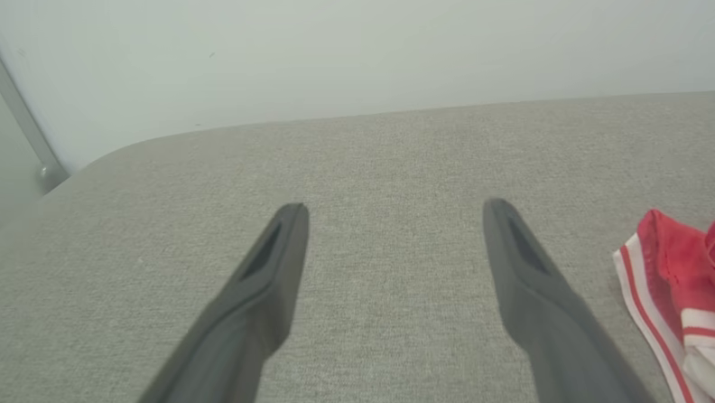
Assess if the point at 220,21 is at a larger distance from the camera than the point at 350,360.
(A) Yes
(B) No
A
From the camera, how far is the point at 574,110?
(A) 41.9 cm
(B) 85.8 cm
A
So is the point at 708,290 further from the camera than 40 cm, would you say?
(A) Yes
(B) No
B
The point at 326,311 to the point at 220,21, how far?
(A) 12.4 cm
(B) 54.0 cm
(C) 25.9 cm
B
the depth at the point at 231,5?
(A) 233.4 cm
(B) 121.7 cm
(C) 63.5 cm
C
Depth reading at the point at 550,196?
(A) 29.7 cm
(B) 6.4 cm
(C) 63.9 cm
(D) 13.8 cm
A
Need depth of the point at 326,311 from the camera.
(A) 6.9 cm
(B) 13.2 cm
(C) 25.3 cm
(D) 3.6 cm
C
